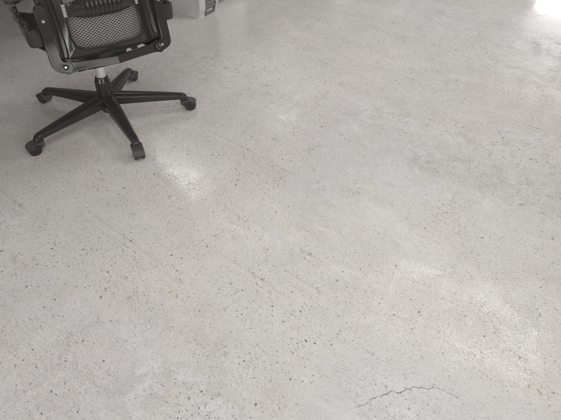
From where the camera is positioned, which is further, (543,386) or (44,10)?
(44,10)

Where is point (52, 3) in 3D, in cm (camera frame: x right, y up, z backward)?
(-81, 65, -172)

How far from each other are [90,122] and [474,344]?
6.19 ft

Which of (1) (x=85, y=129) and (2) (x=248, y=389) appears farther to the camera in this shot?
(1) (x=85, y=129)

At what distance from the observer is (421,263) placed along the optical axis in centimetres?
170

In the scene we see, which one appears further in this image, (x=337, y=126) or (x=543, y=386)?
(x=337, y=126)

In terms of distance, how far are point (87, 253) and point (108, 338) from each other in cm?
37

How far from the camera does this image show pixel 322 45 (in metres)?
3.06

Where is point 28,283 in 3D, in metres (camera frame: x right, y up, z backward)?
(-0.82, -0.32, -1.58)

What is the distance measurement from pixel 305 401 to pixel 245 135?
1.28 metres

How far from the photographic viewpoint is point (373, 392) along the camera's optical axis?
134 cm

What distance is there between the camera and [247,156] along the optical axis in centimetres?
215

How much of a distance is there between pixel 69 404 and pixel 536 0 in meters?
4.18

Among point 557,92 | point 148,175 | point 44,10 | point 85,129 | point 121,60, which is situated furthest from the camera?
point 557,92

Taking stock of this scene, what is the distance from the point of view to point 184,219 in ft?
6.01

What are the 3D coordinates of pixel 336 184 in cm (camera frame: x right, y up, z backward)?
(23, 0, -202)

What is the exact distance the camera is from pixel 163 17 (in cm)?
195

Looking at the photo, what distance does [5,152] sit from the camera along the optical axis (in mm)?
2113

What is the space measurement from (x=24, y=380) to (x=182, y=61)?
1.96 m

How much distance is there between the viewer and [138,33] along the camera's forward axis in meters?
1.99

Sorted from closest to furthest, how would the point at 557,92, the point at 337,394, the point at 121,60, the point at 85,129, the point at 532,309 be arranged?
1. the point at 337,394
2. the point at 532,309
3. the point at 121,60
4. the point at 85,129
5. the point at 557,92

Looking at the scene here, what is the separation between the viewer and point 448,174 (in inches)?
82.3

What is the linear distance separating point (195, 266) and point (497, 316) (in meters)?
1.00
